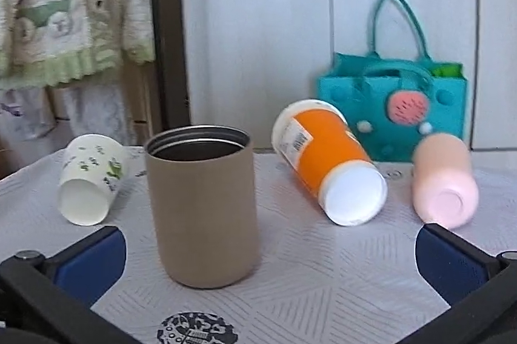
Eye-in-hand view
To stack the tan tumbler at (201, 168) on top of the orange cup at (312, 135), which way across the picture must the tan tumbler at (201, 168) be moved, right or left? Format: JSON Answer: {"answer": "right"}
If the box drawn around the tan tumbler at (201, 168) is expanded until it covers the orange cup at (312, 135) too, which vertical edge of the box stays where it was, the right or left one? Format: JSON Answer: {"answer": "left"}
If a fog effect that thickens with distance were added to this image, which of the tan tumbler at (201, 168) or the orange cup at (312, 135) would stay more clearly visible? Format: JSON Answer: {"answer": "the tan tumbler"}
